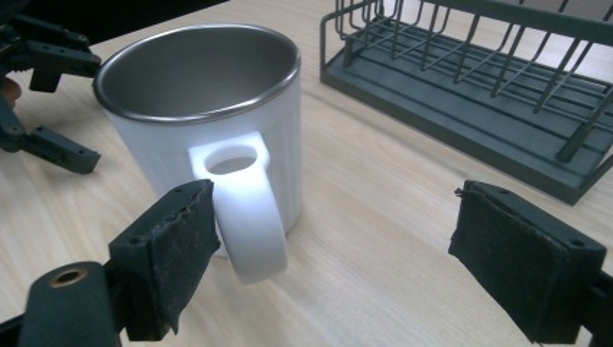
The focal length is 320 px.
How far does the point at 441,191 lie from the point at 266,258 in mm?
157

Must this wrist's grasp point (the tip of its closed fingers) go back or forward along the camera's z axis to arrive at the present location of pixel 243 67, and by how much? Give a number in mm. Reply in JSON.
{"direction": "forward", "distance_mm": 44}

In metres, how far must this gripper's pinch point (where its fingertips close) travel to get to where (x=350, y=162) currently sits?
0.13

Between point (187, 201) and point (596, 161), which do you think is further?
point (596, 161)

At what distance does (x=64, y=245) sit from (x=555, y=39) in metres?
0.53

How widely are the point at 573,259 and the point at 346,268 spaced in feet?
0.41

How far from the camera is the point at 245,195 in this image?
0.305 feet

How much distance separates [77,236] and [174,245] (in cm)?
17.2

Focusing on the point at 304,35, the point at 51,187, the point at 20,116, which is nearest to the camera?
the point at 51,187

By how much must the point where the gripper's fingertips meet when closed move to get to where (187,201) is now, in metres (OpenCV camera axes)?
(-0.038, 0.001, -0.034)

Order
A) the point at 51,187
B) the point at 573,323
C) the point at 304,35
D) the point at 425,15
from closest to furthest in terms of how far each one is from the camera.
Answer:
the point at 573,323 → the point at 51,187 → the point at 304,35 → the point at 425,15

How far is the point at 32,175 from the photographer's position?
9.16 inches

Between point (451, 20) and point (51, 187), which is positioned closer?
point (51, 187)

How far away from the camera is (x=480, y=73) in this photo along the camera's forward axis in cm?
23.3

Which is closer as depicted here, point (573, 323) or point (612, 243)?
point (573, 323)

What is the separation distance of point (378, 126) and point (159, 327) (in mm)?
231

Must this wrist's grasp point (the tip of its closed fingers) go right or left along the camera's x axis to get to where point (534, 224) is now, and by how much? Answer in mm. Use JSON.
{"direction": "right", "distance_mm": 41}

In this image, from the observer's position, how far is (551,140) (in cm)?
21.5

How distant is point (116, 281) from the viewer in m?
0.06

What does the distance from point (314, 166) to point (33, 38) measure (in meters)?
0.24

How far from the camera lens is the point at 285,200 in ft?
0.56

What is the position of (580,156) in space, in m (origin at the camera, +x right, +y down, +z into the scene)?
(0.181, -0.011, 0.205)

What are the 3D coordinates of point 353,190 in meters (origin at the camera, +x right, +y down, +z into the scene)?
(0.033, 0.012, 0.216)

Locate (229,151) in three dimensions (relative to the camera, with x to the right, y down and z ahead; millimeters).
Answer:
(-28, -8, 113)

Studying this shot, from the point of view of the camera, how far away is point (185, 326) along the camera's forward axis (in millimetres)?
156

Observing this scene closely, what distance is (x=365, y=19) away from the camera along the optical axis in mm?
314

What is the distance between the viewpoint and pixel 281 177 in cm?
15.8
